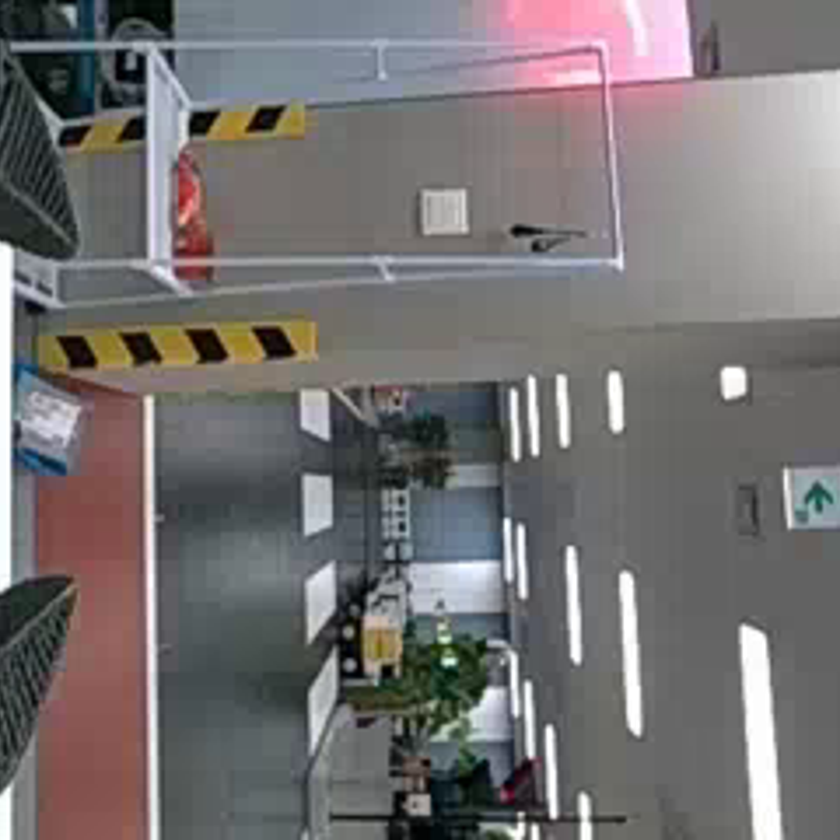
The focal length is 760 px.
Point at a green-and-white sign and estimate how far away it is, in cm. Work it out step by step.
Pixel: (817, 484)
Edge pixels: (820, 467), (820, 530)
Apparent span = 530 - 467 = 63 px
Real span ≈ 23.2 cm
Depth = focal length * real span / apparent span = 760 * 23.2 / 63 = 279.9 cm
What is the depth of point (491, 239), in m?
2.042
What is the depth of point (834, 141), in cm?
196.6
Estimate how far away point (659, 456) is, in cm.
522.9
